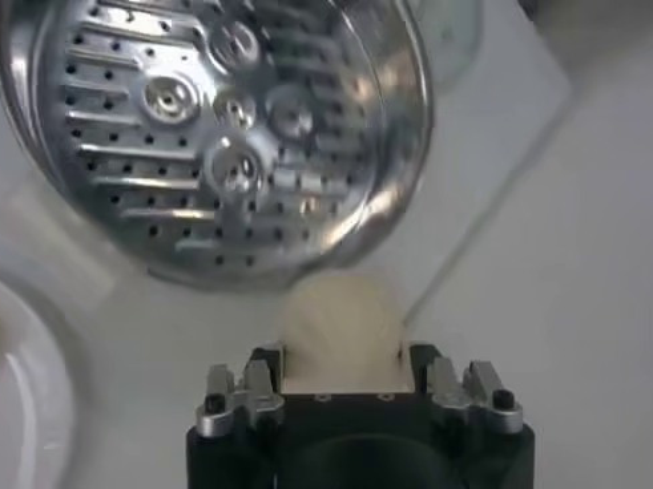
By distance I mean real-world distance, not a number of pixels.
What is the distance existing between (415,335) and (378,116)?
0.30 metres

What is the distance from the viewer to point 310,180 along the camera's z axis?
1.246 feet

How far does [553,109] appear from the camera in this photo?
2.353 ft

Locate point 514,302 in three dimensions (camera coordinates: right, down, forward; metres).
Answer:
(0.276, 0.085, 0.643)

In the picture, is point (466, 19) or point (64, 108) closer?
point (64, 108)

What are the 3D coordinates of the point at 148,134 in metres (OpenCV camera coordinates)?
(-0.136, -0.084, 0.335)

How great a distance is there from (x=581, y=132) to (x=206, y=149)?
564mm

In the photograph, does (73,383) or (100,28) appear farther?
(73,383)

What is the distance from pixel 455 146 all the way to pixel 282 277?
388mm

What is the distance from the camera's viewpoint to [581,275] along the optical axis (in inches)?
27.50

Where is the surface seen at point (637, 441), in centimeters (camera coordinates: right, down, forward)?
(50.9, 32.3, 70.6)

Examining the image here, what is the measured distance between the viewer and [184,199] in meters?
0.34

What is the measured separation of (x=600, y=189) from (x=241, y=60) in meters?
0.55

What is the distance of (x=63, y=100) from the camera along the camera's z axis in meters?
0.31

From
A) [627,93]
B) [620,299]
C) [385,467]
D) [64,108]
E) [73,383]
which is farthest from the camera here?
[620,299]

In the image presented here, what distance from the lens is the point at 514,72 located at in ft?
2.25

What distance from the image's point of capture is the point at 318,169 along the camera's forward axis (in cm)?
38.0

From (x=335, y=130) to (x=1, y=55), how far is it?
0.24m

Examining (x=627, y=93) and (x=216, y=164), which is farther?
(x=627, y=93)

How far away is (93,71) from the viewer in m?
0.32

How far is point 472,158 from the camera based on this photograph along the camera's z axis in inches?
25.25

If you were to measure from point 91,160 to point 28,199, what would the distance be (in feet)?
0.24

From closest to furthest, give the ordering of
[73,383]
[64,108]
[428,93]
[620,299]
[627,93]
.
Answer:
[64,108], [428,93], [73,383], [627,93], [620,299]
